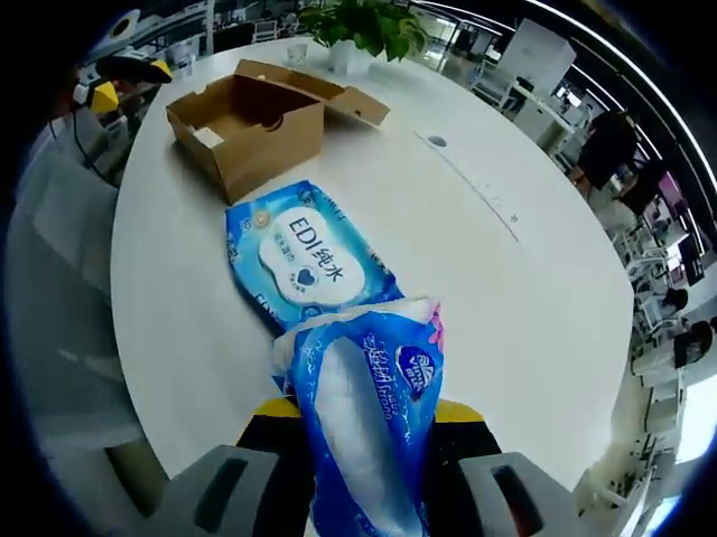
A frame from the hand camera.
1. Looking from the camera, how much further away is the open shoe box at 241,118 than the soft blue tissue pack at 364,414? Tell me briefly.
Around 0.253 metres, I think.
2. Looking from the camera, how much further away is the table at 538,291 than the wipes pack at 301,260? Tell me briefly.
Around 0.096 metres, I think.
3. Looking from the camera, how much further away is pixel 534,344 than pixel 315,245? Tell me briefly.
Around 0.050 metres, I think.
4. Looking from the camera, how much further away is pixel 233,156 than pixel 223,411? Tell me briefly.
Around 0.031 metres, I think.
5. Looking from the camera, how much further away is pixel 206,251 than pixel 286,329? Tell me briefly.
Around 0.042 metres, I think.
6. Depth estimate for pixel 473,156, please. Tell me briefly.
About 0.405 metres.
